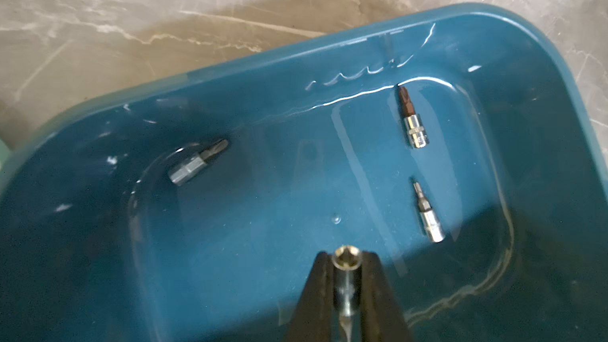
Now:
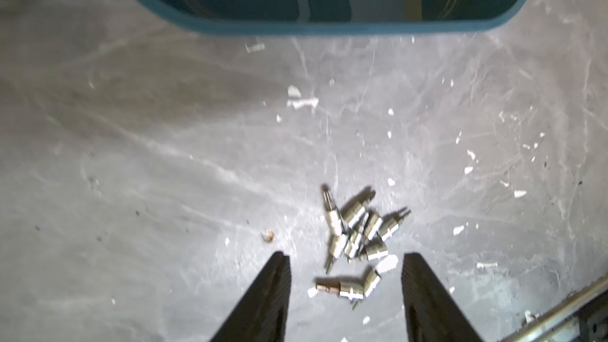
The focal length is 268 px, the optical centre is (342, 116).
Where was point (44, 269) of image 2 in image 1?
out of view
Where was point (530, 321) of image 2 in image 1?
out of view
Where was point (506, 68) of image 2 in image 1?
hidden
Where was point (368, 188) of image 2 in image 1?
out of view
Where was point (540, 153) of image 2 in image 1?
out of view
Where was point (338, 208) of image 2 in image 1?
out of view
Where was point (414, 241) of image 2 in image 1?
out of view
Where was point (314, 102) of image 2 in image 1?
out of view
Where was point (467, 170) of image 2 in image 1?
out of view
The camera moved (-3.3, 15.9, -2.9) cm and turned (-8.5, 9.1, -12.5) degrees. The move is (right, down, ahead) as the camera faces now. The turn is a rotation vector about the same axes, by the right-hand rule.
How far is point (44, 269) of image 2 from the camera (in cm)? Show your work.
Match in image 1: out of view, so can't triangulate
Depth by eye ≈ 16.5 cm
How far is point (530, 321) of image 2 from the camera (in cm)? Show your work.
Match in image 1: out of view, so can't triangulate
Depth by eye ≈ 29.1 cm
